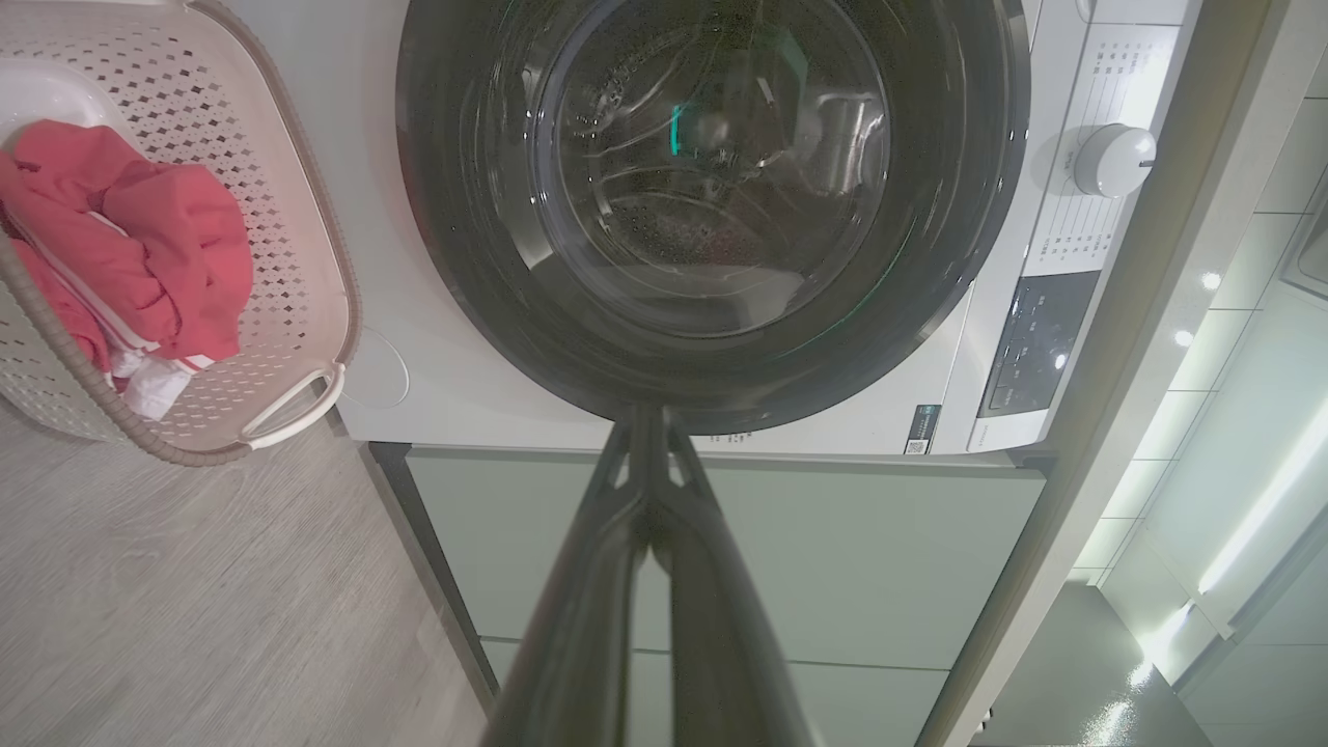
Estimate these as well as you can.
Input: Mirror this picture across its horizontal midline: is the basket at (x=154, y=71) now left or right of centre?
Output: left
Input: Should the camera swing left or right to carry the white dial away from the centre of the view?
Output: left
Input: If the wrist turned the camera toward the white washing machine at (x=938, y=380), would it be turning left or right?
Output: right
